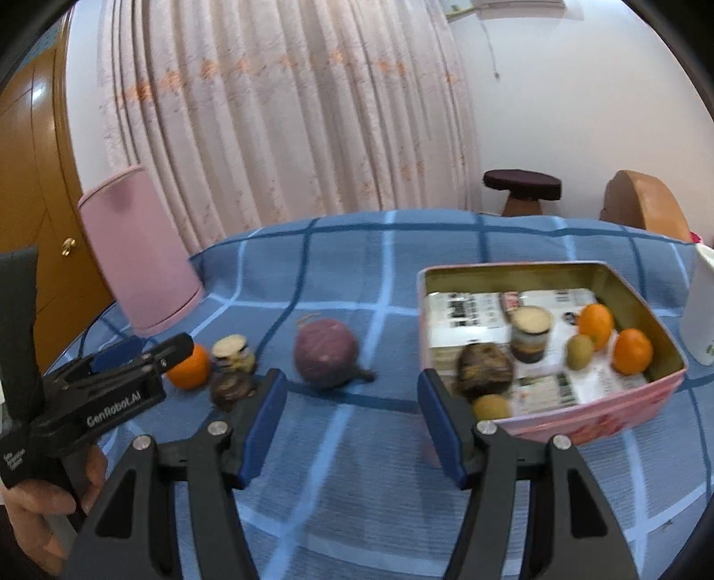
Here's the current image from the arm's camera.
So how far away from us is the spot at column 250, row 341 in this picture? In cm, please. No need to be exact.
27 cm
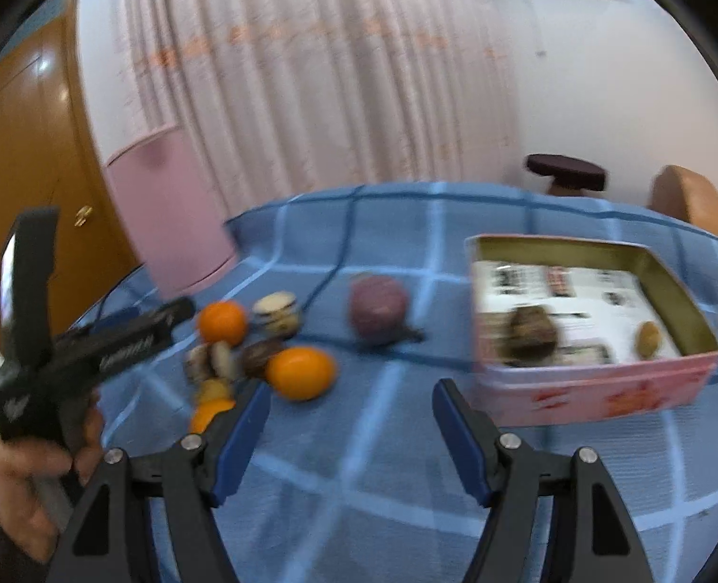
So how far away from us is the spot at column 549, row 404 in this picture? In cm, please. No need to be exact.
12 cm
